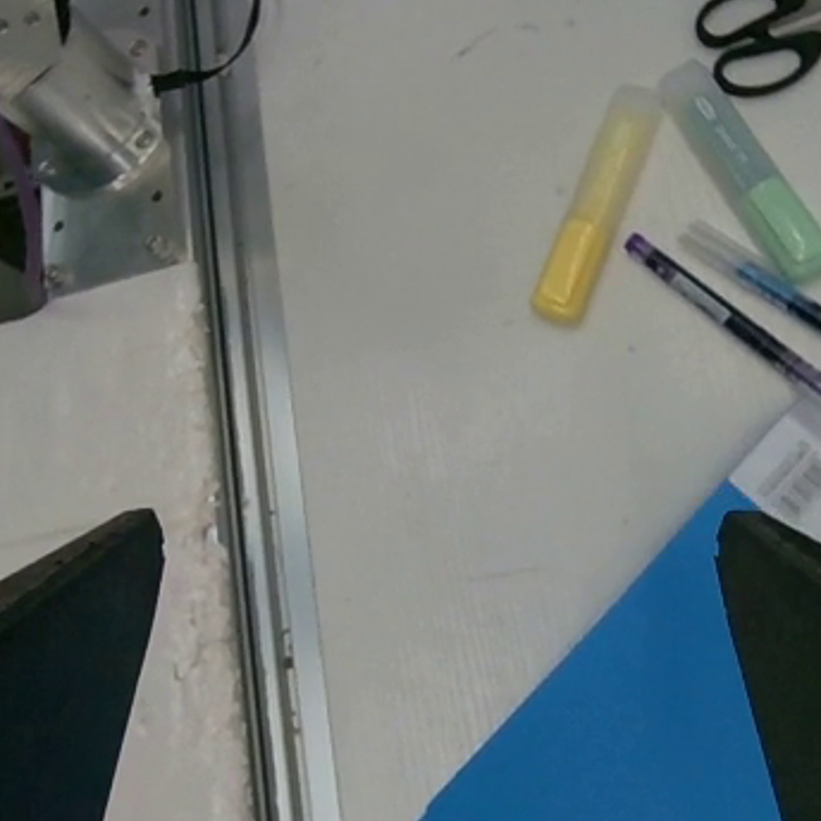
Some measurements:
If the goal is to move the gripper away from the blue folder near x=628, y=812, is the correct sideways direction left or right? left
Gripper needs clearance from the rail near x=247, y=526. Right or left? right
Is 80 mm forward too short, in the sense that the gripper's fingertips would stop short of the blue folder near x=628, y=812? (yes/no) no
